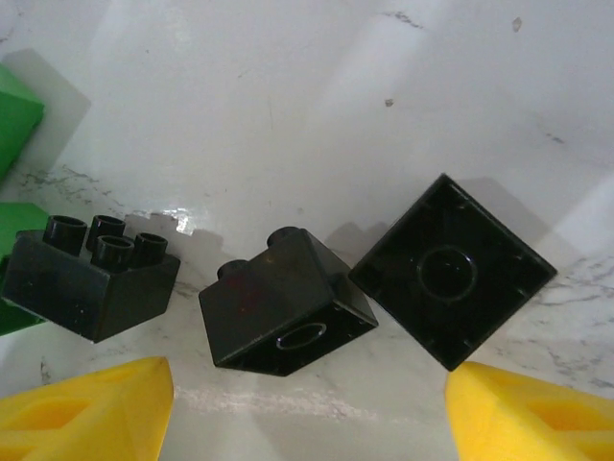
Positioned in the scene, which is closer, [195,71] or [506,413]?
[506,413]

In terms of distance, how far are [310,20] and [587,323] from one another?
0.112m

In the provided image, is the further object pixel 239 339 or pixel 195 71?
pixel 195 71

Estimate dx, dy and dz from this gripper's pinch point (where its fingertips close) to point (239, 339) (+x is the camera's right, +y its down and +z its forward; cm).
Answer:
(-1.6, -1.2, -0.8)

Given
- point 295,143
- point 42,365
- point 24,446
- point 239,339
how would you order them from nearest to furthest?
point 24,446
point 239,339
point 295,143
point 42,365

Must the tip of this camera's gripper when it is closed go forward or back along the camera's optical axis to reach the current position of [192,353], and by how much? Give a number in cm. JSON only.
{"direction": "forward", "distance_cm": 3.0}

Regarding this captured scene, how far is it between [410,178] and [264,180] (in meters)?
0.043

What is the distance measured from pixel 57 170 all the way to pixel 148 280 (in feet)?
0.193

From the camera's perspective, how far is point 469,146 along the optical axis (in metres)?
0.102

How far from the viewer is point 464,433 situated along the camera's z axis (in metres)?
0.083

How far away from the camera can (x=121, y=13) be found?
121mm

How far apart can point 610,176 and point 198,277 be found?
0.389ft

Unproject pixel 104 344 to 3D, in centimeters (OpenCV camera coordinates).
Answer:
(-7.0, 3.8, 13.0)

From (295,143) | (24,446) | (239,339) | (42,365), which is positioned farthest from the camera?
(42,365)

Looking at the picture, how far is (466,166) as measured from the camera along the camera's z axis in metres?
0.102

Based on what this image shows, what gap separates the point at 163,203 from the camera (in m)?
0.122

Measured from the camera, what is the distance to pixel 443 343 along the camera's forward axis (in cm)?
8.6

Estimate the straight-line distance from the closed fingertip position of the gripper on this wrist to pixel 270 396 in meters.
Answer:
0.032

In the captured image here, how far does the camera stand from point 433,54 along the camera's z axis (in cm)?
10.2

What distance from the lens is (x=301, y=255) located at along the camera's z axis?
0.085 metres

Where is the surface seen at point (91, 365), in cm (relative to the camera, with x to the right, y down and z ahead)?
(-7.6, 4.6, 13.2)

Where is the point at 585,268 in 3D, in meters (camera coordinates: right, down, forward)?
(0.073, 0.009, 0.097)

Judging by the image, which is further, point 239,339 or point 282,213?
point 282,213

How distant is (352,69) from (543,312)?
85mm

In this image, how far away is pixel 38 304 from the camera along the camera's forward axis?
0.096 meters

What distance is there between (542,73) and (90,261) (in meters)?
0.126

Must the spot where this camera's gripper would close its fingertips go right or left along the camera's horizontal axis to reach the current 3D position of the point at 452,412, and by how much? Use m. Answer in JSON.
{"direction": "right", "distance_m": 0.035}
